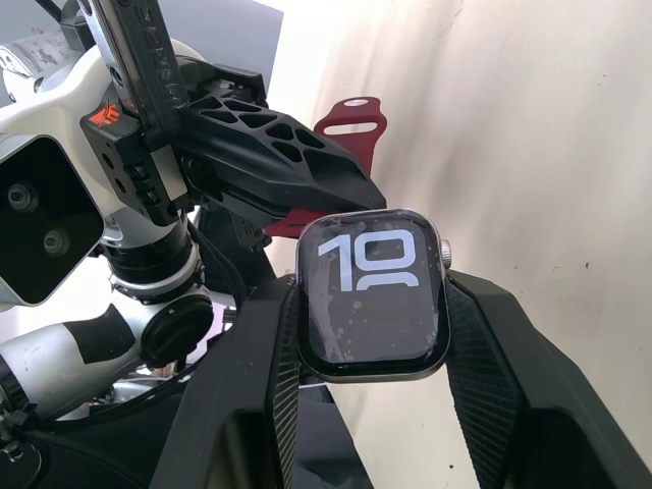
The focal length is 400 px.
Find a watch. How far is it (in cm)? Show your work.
Position in the image: (371, 294)
Edge pixels: (367, 211), (376, 381)
Apparent span = √((376 − 367)² + (381 − 211)²) = 170 px
True span ≈ 4.0 cm
Distance from the camera = focal length × true span ÷ apparent span = 400 × 4.0 ÷ 170 = 9.4 cm
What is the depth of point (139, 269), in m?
0.276
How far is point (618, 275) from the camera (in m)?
0.109
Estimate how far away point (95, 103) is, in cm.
13.4
